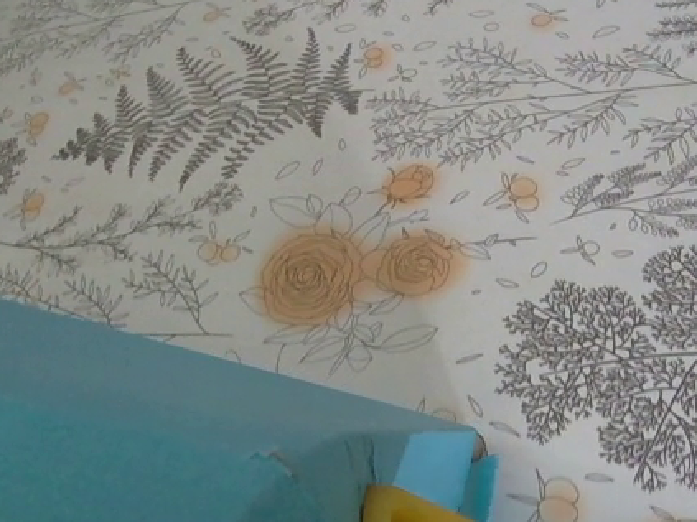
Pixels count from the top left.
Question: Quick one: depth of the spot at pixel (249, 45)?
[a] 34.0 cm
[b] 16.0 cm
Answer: a

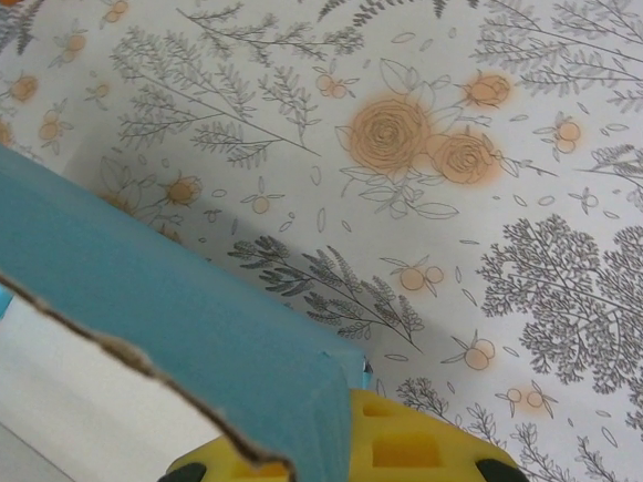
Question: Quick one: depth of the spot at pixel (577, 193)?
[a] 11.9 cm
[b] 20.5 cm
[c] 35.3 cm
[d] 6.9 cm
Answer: b

